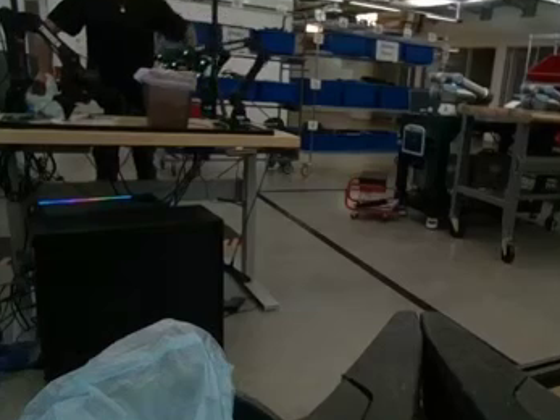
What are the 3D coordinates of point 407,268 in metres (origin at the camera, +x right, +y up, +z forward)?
(0.787, -0.362, 3.143)

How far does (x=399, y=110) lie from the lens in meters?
4.219

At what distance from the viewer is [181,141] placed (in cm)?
167.9

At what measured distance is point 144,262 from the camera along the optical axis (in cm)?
187.5

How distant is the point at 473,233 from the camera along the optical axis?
12.758 feet

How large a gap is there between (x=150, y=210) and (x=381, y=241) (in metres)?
2.040

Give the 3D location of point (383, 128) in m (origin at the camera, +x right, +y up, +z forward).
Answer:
(0.877, 0.688, 4.388)

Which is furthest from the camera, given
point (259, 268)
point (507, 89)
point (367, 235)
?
point (507, 89)

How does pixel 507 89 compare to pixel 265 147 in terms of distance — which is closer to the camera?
pixel 265 147

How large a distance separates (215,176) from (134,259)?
111.1 centimetres

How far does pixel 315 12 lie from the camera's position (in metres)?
5.226

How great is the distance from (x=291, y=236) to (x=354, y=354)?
167.9 cm

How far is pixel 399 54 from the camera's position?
4.317 meters

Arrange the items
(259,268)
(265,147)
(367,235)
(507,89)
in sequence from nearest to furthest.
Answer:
1. (265,147)
2. (259,268)
3. (367,235)
4. (507,89)

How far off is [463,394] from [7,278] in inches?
121.03

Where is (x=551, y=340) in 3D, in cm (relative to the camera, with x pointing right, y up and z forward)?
(128.3, -61.5, 227.1)

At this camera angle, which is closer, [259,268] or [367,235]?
[259,268]

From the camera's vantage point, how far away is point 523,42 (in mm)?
4898

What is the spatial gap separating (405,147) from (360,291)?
1.563 metres

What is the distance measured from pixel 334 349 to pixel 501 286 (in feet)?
4.158

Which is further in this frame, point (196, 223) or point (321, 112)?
point (321, 112)

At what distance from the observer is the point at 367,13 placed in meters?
5.193

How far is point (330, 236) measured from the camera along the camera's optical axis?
12.455ft
